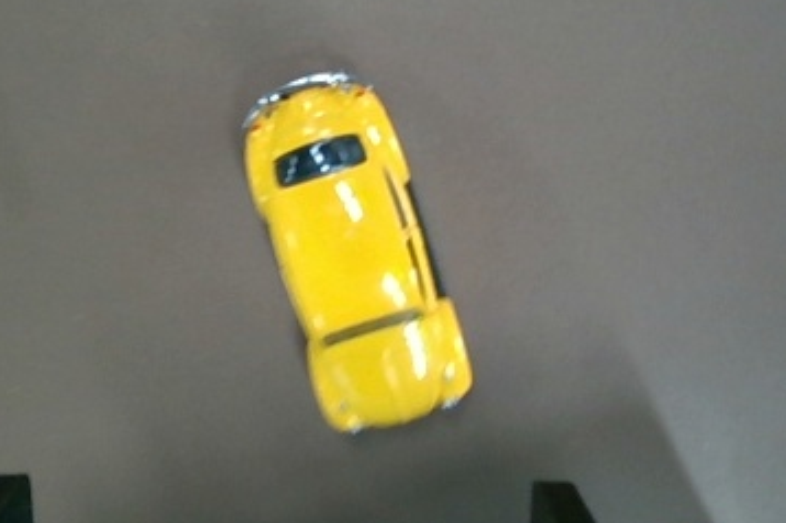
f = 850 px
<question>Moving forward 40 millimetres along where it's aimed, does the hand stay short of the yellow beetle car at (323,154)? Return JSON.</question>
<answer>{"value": true}</answer>
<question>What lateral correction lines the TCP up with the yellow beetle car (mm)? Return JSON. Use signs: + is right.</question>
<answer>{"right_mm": 5}</answer>
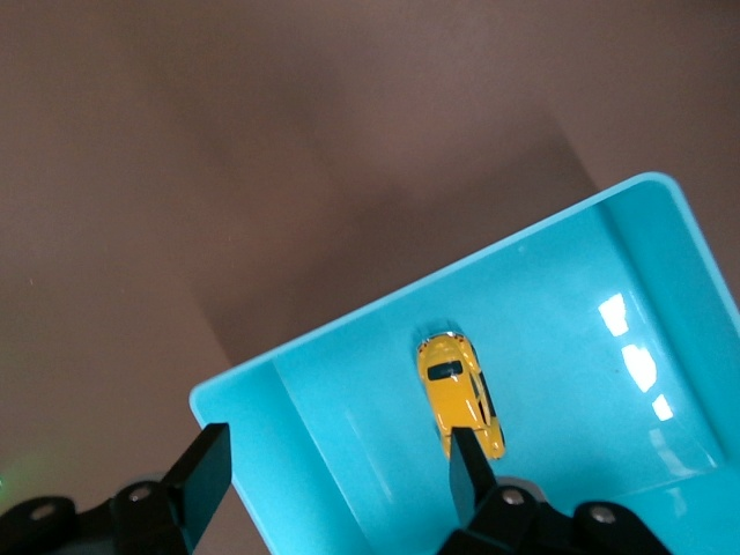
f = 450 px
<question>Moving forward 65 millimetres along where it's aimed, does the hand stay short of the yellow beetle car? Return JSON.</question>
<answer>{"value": true}</answer>
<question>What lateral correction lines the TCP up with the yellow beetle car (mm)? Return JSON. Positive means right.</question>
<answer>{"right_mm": 70}</answer>
